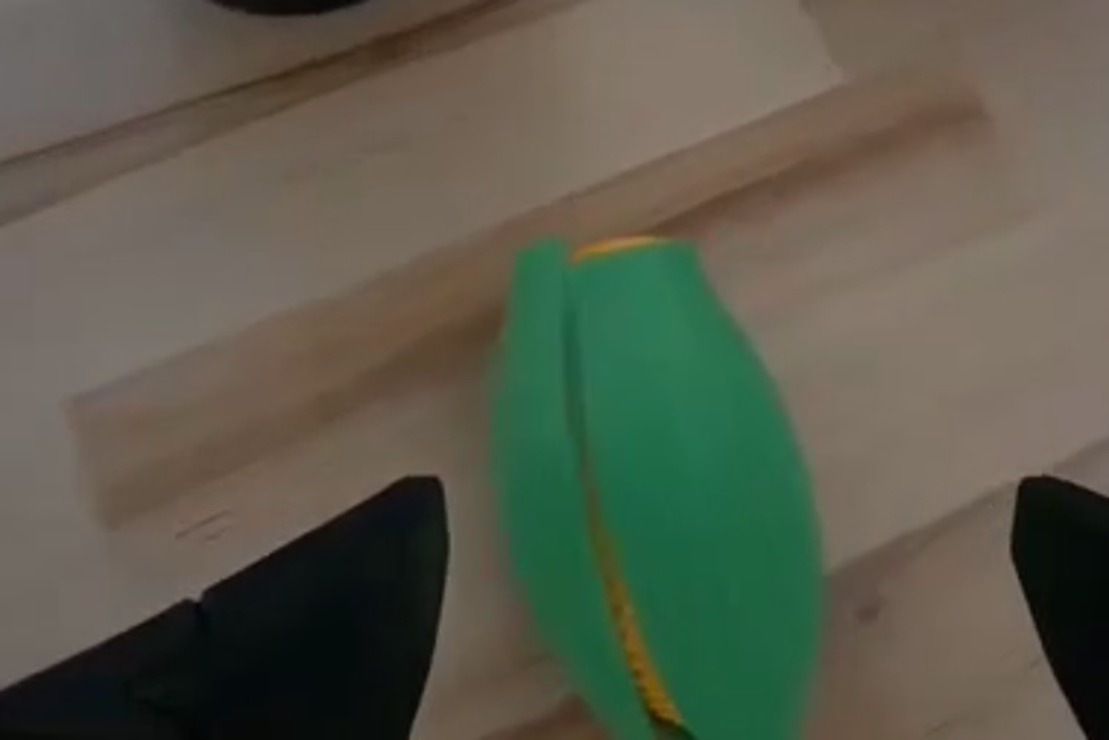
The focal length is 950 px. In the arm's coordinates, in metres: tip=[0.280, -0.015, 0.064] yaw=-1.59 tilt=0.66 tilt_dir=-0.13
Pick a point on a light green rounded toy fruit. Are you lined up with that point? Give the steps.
Light green rounded toy fruit: at (659, 522)
Spot straight below the gripper: (698, 562)
Offset right in the image ≈ -0.006 m
Offset up in the image ≈ 0.006 m
Image right, in the arm's axes = (cos(yaw), sin(yaw)) = (cos(-1.59), sin(-1.59)) = (-0.019, -1.000)
Image up, in the arm's axes = (-sin(yaw), cos(yaw)) = (1.000, -0.019)
Move = offset right × image right + offset up × image up = -0.006 × (-0.019, -1.000) + 0.006 × (1.000, -0.019) = (0.006, 0.006) m
Goal = tip + move = (0.280, -0.015) + (0.006, 0.006) = (0.286, -0.009) m
Length of the move = √(0.006² + 0.006²) = 0.008 m
Lined up (within 0.02 m)? 0.008 < 0.02, so yes
